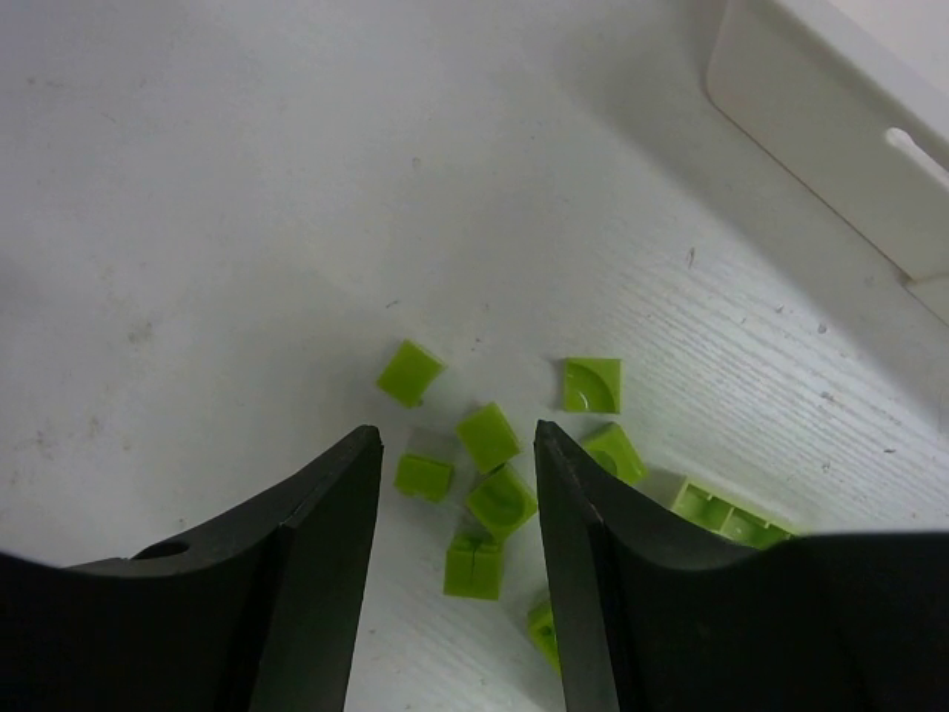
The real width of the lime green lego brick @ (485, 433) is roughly 0.6 inches.
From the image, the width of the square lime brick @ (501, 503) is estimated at 0.6 inches.
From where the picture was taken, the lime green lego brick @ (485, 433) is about 6.8 inches away.
